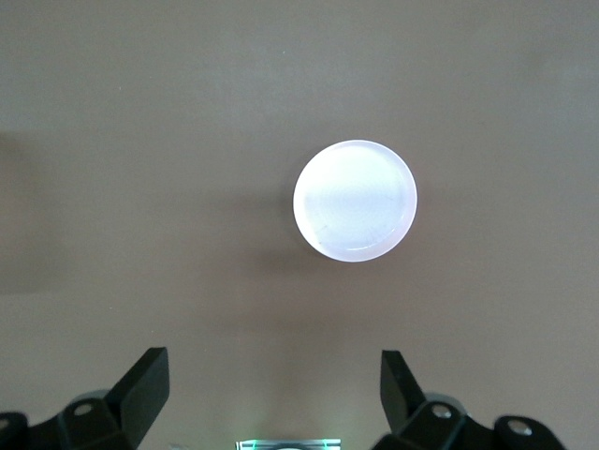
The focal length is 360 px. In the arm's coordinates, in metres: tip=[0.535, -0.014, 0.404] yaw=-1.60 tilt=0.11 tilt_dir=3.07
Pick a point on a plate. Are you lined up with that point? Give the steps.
Plate: pixel (354, 196)
Where the gripper would land: (293, 207)
Error right in the picture ≈ 0.093 m
Error up in the picture ≈ 0.015 m
Picture right, in the arm's axes = (cos(yaw), sin(yaw)) = (cos(-1.60), sin(-1.60)) = (-0.029, -1.000)
Picture up, in the arm's axes = (-sin(yaw), cos(yaw)) = (1.000, -0.029)
Move = error right × picture right + error up × picture up = 0.093 × (-0.029, -1.000) + 0.015 × (1.000, -0.029) = (0.012, -0.093) m
Goal = tip + move = (0.535, -0.014) + (0.012, -0.093) = (0.547, -0.107) m
Distance to move = √(0.012² + (-0.093)²) = 0.094 m
Lined up (within 0.02 m)? 0.094 ≥ 0.02, so no
